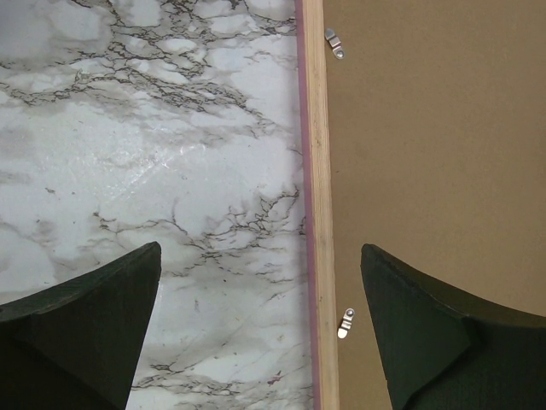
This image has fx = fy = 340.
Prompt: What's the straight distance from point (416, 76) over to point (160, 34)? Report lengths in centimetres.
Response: Approx. 20.0 cm.

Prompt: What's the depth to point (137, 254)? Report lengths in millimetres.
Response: Approx. 126 mm.

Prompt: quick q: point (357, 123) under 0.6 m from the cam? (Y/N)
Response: Y.

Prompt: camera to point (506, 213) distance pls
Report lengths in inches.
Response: Approx. 11.5 in.

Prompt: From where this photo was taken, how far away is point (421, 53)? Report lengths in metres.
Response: Approx. 0.269 m.

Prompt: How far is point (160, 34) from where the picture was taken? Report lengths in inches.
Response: Approx. 9.2 in.

